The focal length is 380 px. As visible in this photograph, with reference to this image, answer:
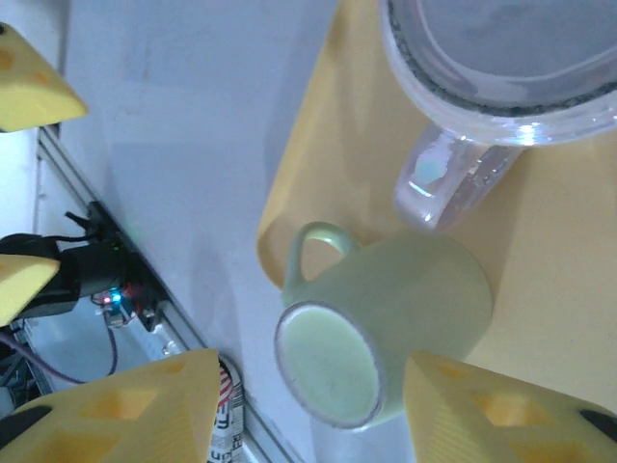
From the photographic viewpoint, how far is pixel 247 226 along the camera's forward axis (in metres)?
0.333

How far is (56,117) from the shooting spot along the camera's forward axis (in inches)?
6.61

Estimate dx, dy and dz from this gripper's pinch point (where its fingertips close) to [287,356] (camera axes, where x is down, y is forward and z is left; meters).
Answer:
(0.023, 0.078, 0.010)

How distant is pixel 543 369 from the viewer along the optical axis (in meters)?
0.198

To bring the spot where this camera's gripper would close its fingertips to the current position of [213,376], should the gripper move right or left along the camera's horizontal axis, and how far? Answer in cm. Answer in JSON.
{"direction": "left", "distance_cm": 2.3}

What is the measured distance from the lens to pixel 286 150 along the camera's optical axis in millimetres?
273

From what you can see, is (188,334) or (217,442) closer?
(217,442)

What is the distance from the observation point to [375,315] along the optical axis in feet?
0.489

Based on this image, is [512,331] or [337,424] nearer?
[337,424]

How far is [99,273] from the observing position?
0.448m

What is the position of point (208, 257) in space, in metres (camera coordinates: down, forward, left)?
(0.025, 0.378, 0.097)

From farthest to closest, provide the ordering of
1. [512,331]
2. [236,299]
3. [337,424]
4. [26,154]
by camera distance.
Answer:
[26,154] → [236,299] → [512,331] → [337,424]

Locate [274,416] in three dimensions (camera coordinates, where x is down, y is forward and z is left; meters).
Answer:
(0.173, 0.354, 0.030)

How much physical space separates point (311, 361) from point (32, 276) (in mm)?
115

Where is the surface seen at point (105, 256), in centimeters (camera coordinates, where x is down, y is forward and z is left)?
(3.0, 45.7, 24.4)

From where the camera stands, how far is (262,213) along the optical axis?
1.045 feet

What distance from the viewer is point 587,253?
178 millimetres

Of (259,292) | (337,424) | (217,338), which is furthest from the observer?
(217,338)

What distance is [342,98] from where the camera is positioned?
248mm

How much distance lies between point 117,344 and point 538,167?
58.8 cm

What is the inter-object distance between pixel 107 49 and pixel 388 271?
1.460 ft

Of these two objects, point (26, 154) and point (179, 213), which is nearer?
point (179, 213)

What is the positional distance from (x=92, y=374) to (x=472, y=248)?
694 millimetres

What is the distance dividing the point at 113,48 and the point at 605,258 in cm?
49.6

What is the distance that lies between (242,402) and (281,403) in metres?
0.054

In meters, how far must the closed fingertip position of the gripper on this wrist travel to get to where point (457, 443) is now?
0.039

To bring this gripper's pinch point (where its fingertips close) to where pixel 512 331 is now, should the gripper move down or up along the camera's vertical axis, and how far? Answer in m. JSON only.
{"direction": "down", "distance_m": 0.021}
